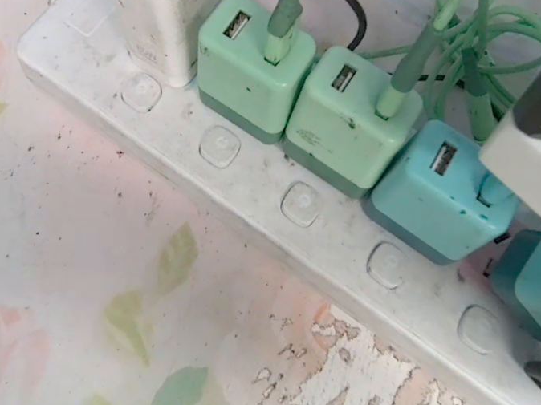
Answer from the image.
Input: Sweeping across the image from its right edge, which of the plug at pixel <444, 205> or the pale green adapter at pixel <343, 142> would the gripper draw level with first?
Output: The plug.
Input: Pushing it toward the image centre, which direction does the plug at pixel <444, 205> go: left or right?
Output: Left.
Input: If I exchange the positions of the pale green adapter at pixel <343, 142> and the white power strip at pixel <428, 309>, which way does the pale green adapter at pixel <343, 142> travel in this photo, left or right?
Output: Right.
